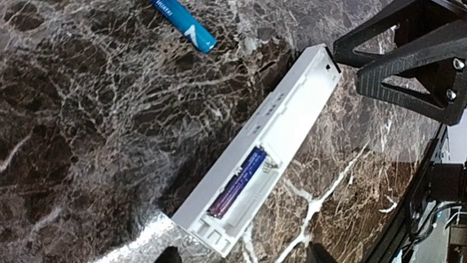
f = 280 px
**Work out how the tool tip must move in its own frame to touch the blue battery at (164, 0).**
1.6 inches left, 3.3 inches up, 3.2 inches forward

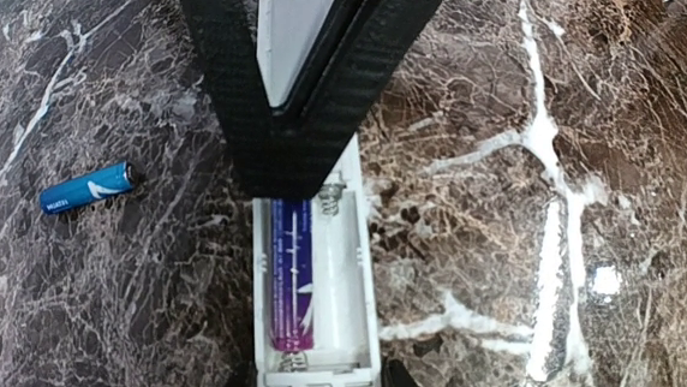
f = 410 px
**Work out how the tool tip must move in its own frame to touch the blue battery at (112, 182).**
2.9 inches left, 1.0 inches up, 2.3 inches forward

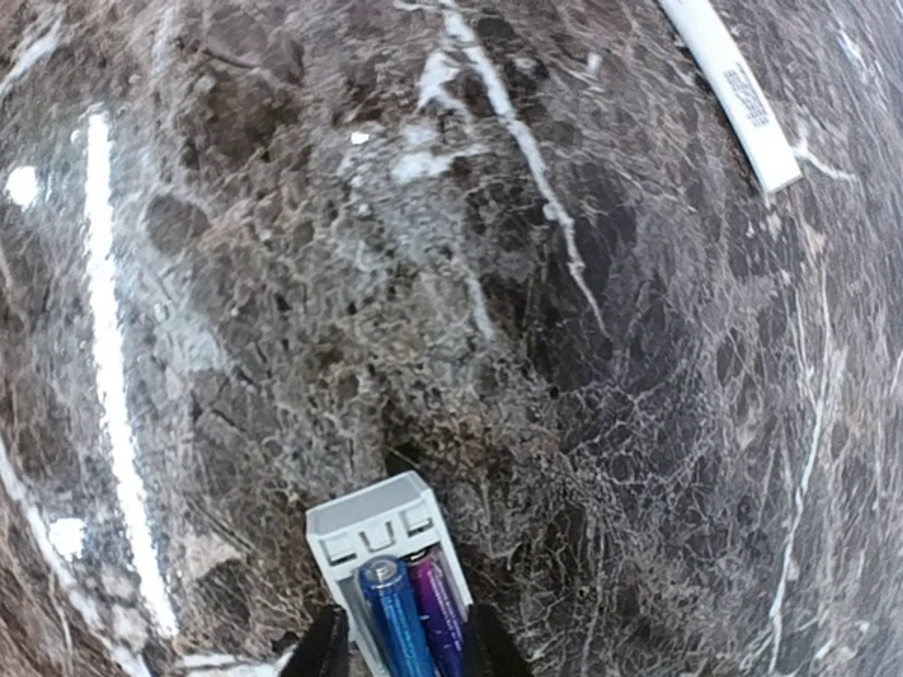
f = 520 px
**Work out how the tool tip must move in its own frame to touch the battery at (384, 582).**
0.2 inches left, 0.1 inches up, 0.4 inches forward

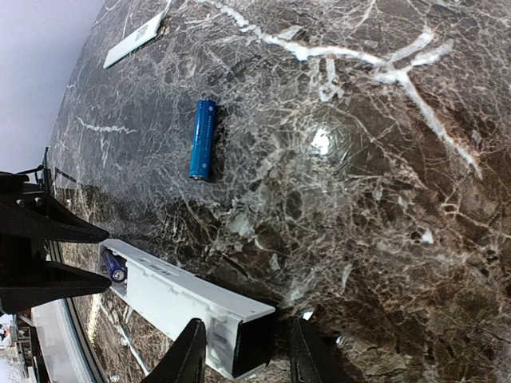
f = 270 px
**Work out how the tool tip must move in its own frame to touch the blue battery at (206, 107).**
0.9 inches left, 2.7 inches up, 3.2 inches forward

